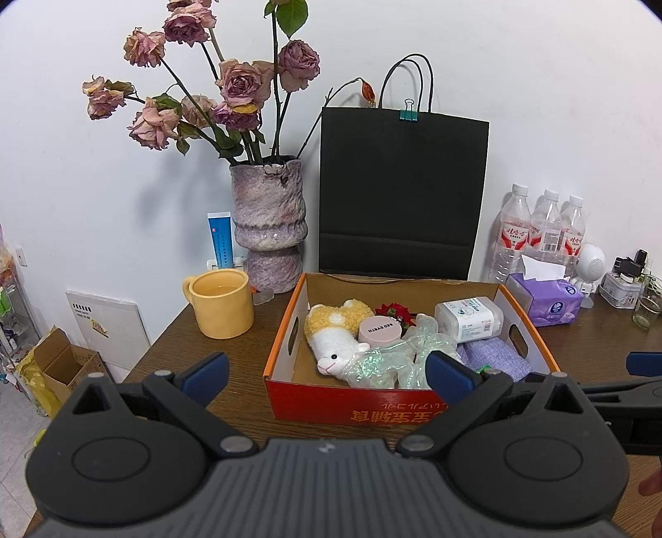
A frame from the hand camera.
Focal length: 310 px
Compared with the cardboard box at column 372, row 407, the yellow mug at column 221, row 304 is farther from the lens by 13.2 centimeters.
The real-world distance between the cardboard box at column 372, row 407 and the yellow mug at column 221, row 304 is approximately 25.5 centimeters.
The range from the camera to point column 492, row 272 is 55.6 centimeters.
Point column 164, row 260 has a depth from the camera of 71.5 centimeters.
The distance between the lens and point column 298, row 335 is 42.9 centimeters.
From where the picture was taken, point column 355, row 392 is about 27.9 centimeters away.
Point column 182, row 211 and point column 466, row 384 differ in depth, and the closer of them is point column 466, row 384.
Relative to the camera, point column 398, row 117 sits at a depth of 39.5 centimeters.
